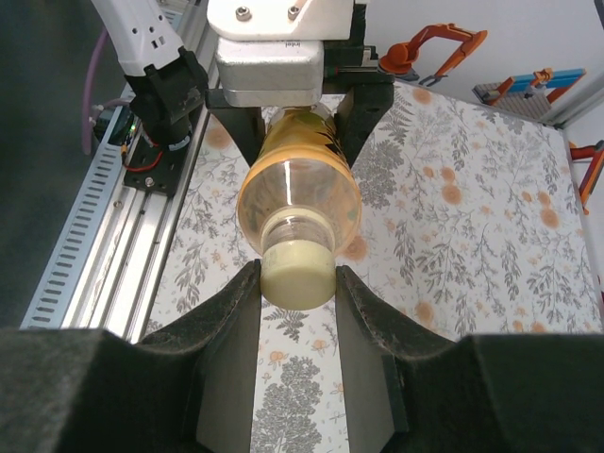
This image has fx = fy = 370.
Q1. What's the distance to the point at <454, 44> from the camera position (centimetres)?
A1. It's about 71.7 centimetres away.

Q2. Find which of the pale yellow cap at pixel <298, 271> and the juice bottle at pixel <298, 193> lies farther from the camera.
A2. The juice bottle, I'd say.

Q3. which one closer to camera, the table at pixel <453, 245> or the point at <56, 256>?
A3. Should be the point at <56, 256>.

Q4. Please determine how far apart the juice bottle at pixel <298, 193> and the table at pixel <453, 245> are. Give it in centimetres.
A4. About 51.0 centimetres apart.

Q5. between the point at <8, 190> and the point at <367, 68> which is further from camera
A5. The point at <8, 190> is further away.

